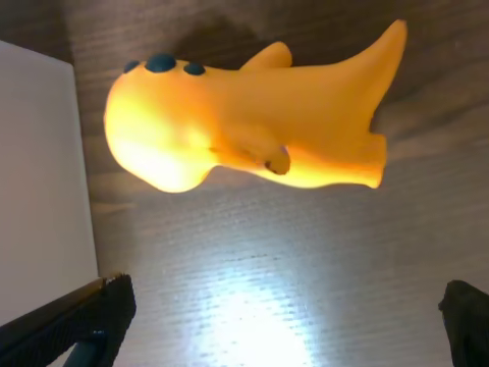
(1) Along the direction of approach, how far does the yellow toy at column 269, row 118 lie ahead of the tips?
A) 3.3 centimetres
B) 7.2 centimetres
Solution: B) 7.2 centimetres
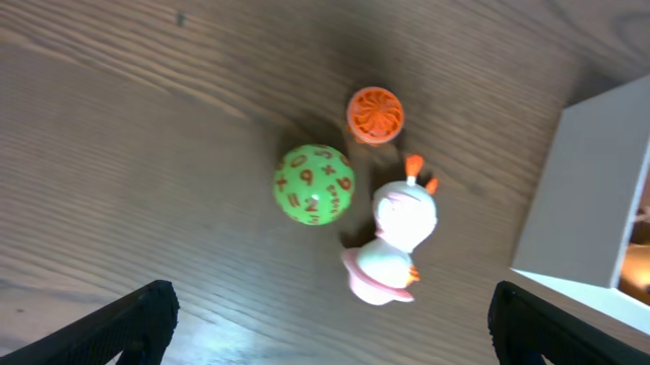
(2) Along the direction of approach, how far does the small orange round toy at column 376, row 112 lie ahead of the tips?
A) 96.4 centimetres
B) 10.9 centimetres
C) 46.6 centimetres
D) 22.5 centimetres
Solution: D) 22.5 centimetres
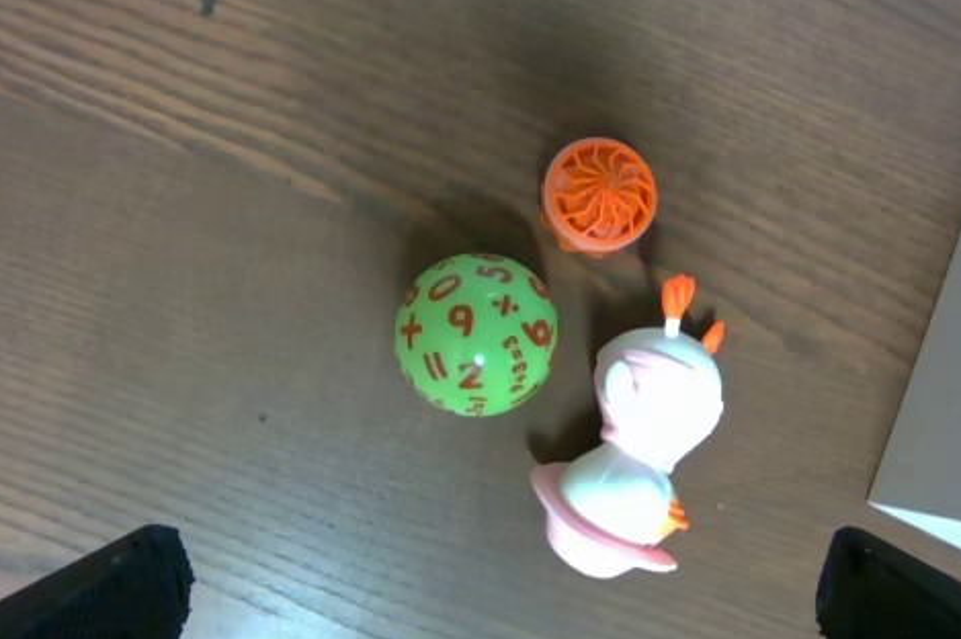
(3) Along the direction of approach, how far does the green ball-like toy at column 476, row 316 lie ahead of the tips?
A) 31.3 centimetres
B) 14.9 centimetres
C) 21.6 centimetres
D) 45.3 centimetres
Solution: B) 14.9 centimetres
